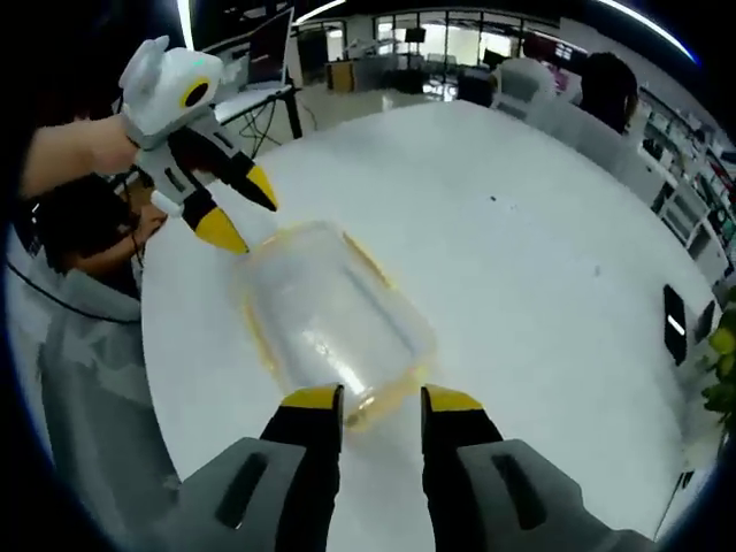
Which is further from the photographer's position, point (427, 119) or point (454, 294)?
point (427, 119)

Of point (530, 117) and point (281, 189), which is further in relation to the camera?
point (530, 117)

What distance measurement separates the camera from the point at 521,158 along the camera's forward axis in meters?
0.448

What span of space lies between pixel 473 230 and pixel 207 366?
0.374 metres

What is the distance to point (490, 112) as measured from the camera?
69.2 centimetres

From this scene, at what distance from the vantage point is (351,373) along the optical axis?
212 mm

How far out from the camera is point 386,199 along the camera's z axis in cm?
35.4

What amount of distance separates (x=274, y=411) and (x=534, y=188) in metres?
0.530

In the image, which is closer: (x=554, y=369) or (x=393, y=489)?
(x=393, y=489)

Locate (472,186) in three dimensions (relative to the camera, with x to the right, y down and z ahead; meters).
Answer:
(0.160, -0.157, 0.369)

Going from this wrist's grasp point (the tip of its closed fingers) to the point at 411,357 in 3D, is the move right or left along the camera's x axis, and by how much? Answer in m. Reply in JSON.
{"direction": "right", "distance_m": 0.020}

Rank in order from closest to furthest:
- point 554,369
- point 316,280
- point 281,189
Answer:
point 554,369 < point 316,280 < point 281,189

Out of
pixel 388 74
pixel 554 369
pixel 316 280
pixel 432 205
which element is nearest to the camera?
pixel 554 369

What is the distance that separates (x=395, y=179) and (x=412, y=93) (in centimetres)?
484.1

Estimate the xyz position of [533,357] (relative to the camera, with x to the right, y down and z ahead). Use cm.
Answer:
(15.9, 8.0, 20.4)

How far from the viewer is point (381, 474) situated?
0.157 meters

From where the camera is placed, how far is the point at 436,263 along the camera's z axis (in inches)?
10.97

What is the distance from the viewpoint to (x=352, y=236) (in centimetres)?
31.2

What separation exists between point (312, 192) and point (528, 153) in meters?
0.527

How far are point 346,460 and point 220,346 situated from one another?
18.4 centimetres

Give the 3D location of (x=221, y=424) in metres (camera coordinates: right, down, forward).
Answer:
(-0.159, 0.148, 0.178)

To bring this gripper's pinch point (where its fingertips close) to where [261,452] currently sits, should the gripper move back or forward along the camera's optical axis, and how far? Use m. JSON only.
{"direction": "back", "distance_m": 0.079}

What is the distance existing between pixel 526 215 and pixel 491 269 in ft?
0.476

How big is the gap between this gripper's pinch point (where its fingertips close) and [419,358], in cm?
9.5

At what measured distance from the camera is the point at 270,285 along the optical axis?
10.78 inches

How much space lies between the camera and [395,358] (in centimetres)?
21.9

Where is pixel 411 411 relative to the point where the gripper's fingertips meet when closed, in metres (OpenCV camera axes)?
(0.018, 0.059, 0.061)
